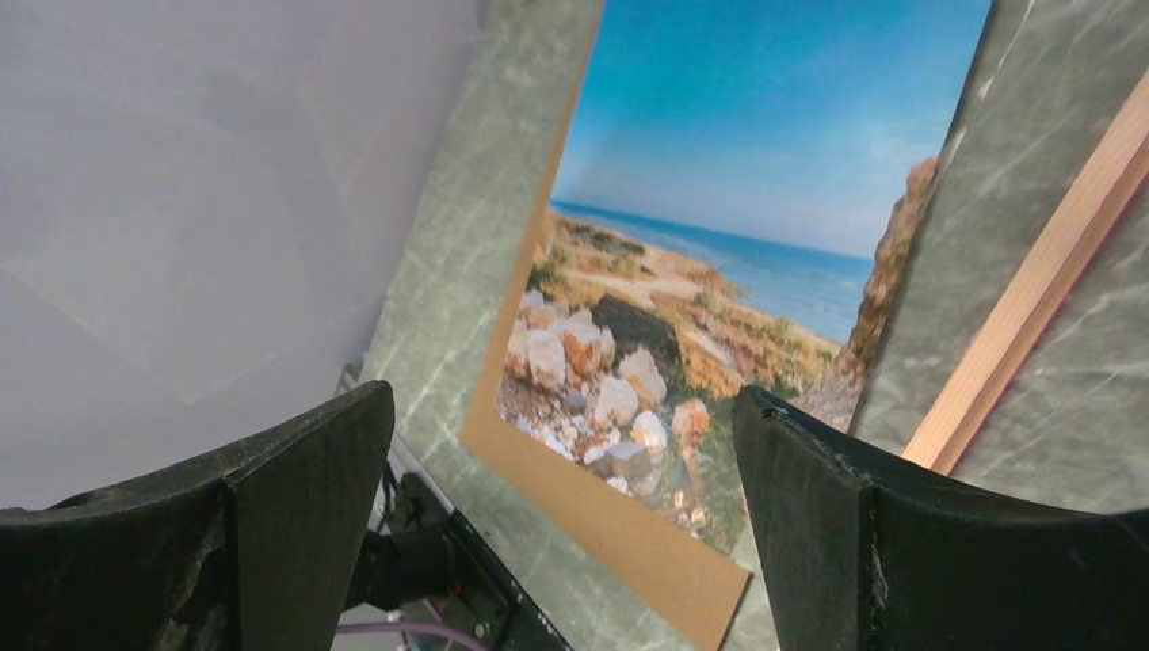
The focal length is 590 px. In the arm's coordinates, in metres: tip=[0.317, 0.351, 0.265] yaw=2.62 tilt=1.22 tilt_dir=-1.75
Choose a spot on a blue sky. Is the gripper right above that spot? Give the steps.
Blue sky: at (763, 109)
Where the gripper would land: (878, 426)
Offset right in the image ~ -0.049 m
Offset up in the image ~ 0.213 m
Image right, in the arm's axes = (cos(yaw), sin(yaw)) = (cos(2.62), sin(2.62)) = (-0.867, 0.498)
Image up, in the arm's axes = (-sin(yaw), cos(yaw)) = (-0.498, -0.867)
Move = offset right * image right + offset up * image up = -0.049 * (-0.867, 0.498) + 0.213 * (-0.498, -0.867) = (-0.064, -0.209) m
Target = tip + move = (0.317, 0.351) + (-0.064, -0.209) = (0.253, 0.142) m
Length of the move = sqrt((-0.064)**2 + (-0.209)**2) = 0.219 m
Lined up (within 0.02 m)? 0.219 >= 0.02, so no
